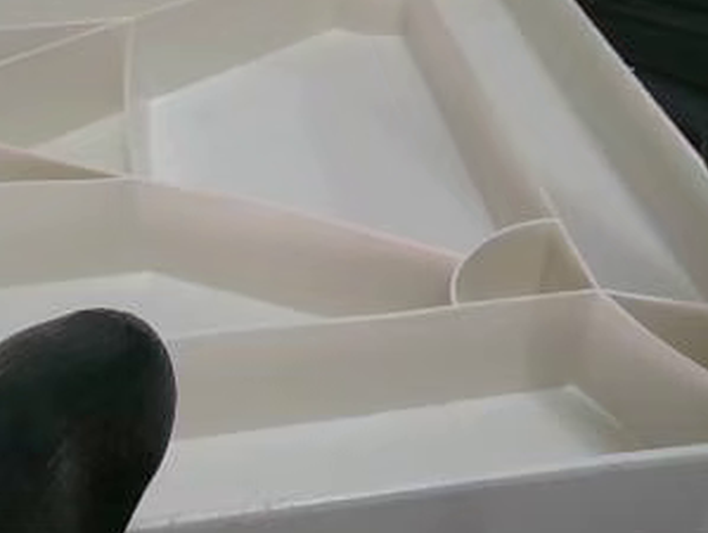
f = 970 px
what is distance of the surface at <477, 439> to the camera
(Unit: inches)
8.8
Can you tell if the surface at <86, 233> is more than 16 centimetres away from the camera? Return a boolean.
True
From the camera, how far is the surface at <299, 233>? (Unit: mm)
242
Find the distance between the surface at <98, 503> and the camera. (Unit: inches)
3.2
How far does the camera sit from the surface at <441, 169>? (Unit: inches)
12.3
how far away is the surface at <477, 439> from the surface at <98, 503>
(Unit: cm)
15.2
